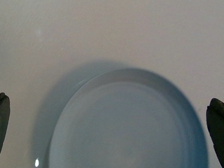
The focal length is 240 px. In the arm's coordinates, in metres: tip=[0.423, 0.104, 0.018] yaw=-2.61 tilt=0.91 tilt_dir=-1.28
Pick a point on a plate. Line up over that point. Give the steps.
Plate: at (127, 134)
Where the gripper would land: (38, 126)
Error right in the image ≈ 0.110 m
Error up in the image ≈ -0.007 m
Image right, in the arm's axes = (cos(yaw), sin(yaw)) = (cos(-2.61), sin(-2.61)) = (-0.862, -0.507)
Image up, in the arm's axes = (-sin(yaw), cos(yaw)) = (0.507, -0.862)
Move = error right × image right + error up × image up = 0.110 × (-0.862, -0.507) + (-0.007) × (0.507, -0.862) = (-0.098, -0.050) m
Target = tip + move = (0.423, 0.104) + (-0.098, -0.050) = (0.325, 0.054) m
Length of the move = √((-0.098)² + (-0.050)²) = 0.110 m
Lined up to begin with (within 0.02 m)? 0.110 ≥ 0.02, so no
